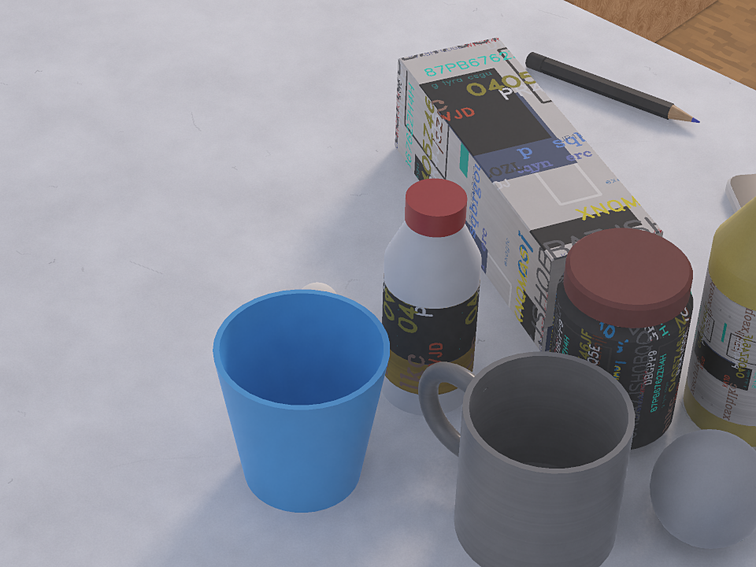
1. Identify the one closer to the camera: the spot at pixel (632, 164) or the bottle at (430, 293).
bottle at (430, 293)
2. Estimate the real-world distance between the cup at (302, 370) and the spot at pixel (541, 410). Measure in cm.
12.2
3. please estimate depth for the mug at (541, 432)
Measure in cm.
87.0
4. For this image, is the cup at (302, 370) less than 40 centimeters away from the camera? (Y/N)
N
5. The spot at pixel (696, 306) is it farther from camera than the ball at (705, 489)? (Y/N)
Y
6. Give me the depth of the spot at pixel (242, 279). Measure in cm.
99.2
